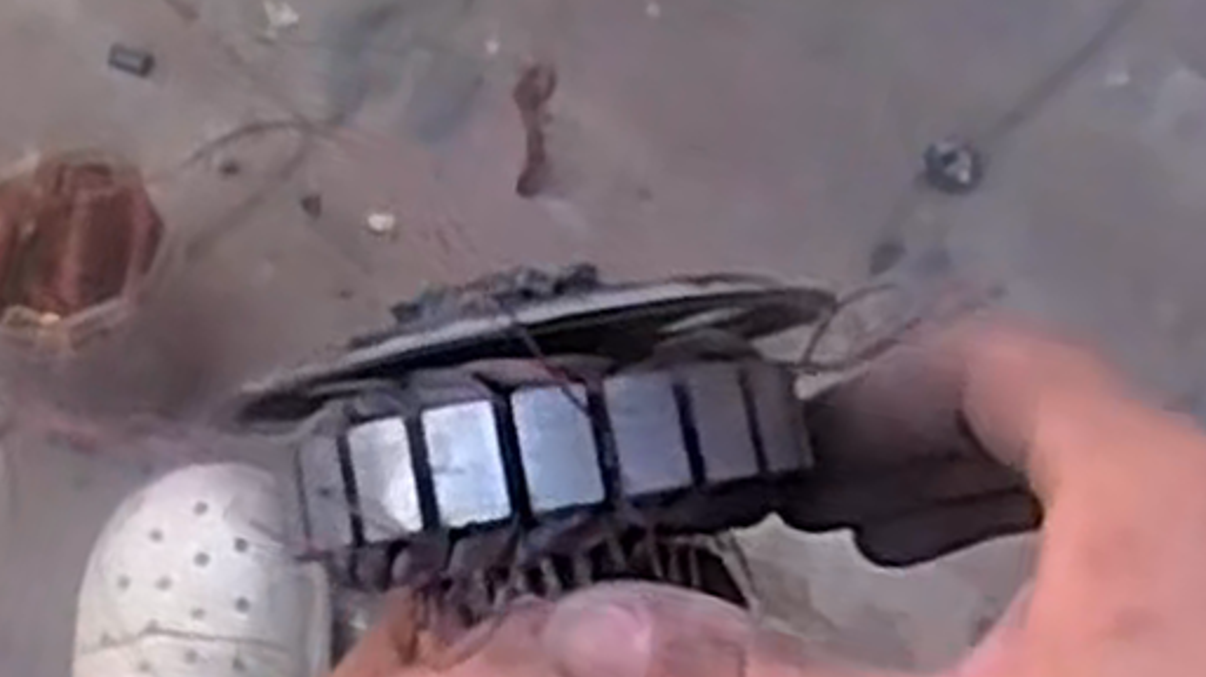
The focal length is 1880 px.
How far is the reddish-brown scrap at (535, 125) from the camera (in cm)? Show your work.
Opposite edges: (536, 62), (528, 197)
Actual size: about 6.8 cm
Size in pixels = sqrt((536 - 528)^2 + (197 - 62)^2) = 135 px
Depth = focal length * actual size / size in pixels = 1880 * 6.8 / 135 = 94.7 cm
